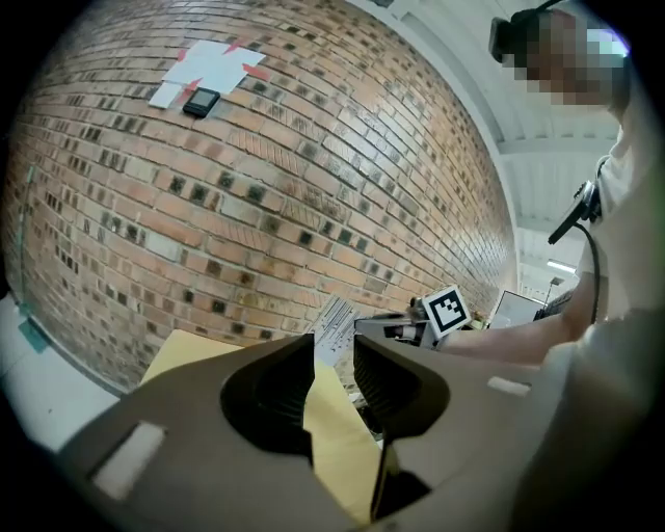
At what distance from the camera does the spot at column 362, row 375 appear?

It's 3.5 in away.

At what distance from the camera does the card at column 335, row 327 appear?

It's 11.3 in away.

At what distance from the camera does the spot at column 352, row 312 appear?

It's 11.3 in away.

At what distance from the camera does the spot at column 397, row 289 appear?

It's 27.0 in away.

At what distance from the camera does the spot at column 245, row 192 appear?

It's 14.8 in away.

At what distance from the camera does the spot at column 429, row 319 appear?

It's 8.3 in away.

